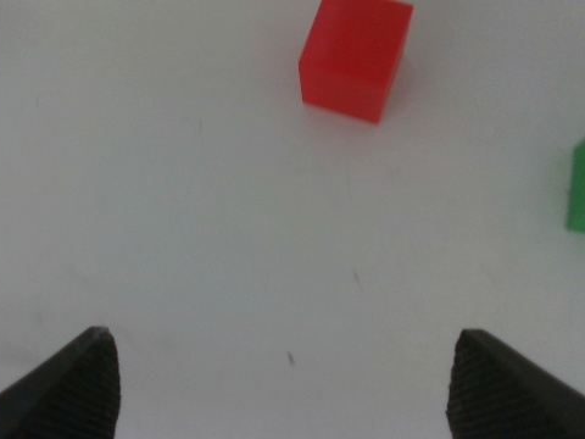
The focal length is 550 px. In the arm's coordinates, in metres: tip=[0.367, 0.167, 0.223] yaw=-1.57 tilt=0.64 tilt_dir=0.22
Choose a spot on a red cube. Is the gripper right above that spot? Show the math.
Red cube: at (355, 60)
Where the gripper would land: (325, 370)
Offset right in the picture ~ 0.023 m
Offset up in the picture ~ 0.163 m
Picture right, in the arm's axes = (cos(yaw), sin(yaw)) = (cos(-1.57), sin(-1.57)) = (0.001, -1.000)
Picture up, in the arm's axes = (-sin(yaw), cos(yaw)) = (1.000, 0.001)
Move = offset right * picture right + offset up * picture up = 0.023 * (0.001, -1.000) + 0.163 * (1.000, 0.001) = (0.163, -0.023) m
Goal = tip + move = (0.367, 0.167) + (0.163, -0.023) = (0.530, 0.144) m
Length of the move = sqrt(0.163**2 + (-0.023)**2) = 0.165 m
Lined up (within 0.02 m)? 0.165 >= 0.02, so no
